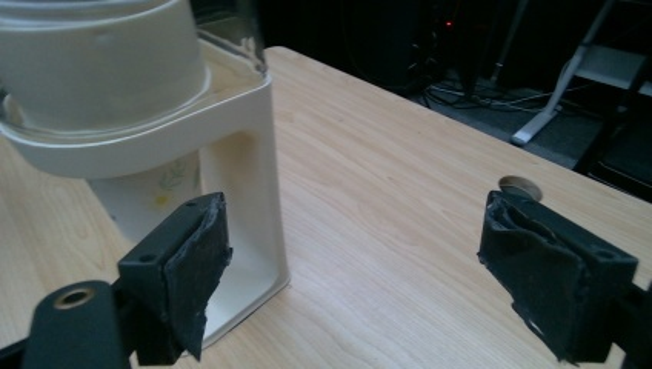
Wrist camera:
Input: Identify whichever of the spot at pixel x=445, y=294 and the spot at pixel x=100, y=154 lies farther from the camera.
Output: The spot at pixel x=445, y=294
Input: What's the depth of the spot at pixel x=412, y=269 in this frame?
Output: 31.2 cm
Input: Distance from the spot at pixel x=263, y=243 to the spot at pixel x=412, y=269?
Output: 14.3 cm
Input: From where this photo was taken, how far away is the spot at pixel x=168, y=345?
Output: 6.4 cm
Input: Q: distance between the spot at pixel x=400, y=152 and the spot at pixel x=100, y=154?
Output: 36.6 cm
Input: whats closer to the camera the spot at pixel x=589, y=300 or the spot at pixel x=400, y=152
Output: The spot at pixel x=589, y=300
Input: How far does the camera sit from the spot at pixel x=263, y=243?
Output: 26.4 cm
